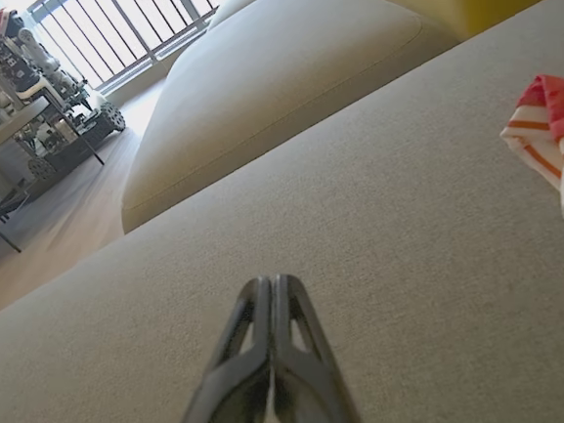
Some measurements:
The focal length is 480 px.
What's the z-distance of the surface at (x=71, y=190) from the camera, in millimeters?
2400mm
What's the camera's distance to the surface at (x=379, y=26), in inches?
26.6in
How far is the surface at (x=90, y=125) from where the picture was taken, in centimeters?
274.4cm
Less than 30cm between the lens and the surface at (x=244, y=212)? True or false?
false
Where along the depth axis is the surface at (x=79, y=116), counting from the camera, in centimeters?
279.5cm
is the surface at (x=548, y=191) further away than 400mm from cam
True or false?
false
